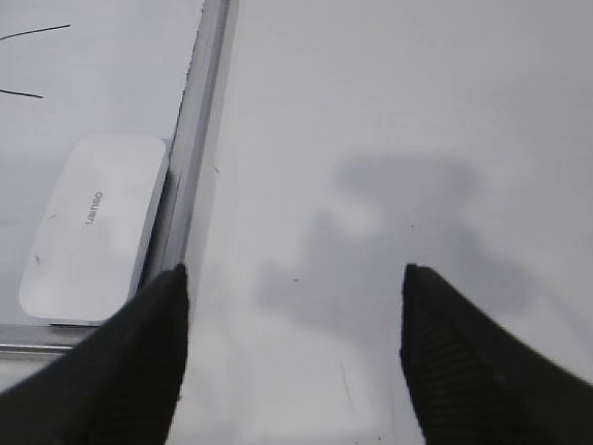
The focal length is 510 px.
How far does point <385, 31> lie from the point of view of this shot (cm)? 45.5
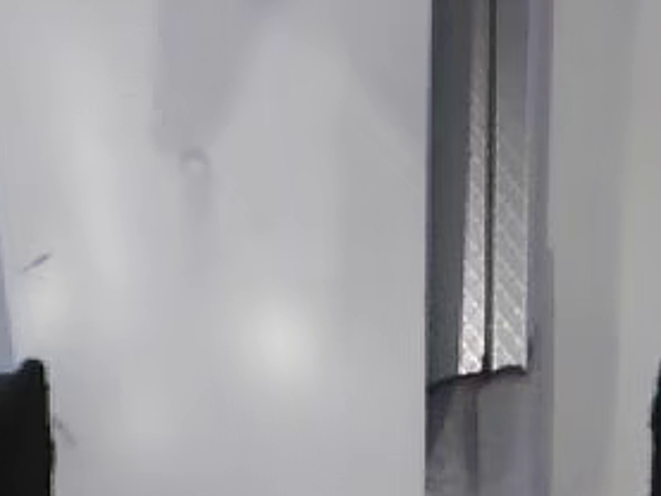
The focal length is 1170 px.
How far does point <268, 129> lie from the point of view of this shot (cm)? 15.3
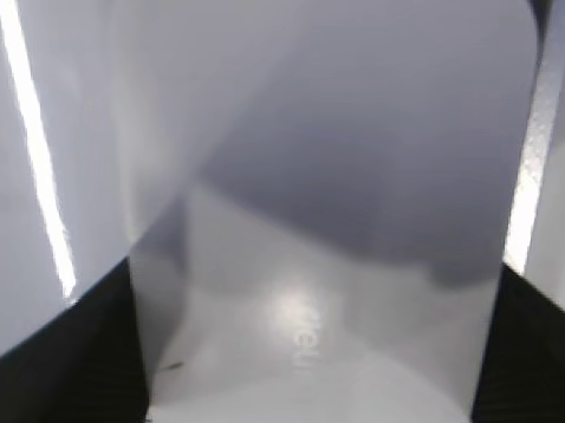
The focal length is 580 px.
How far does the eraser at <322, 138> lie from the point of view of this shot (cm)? 8.5
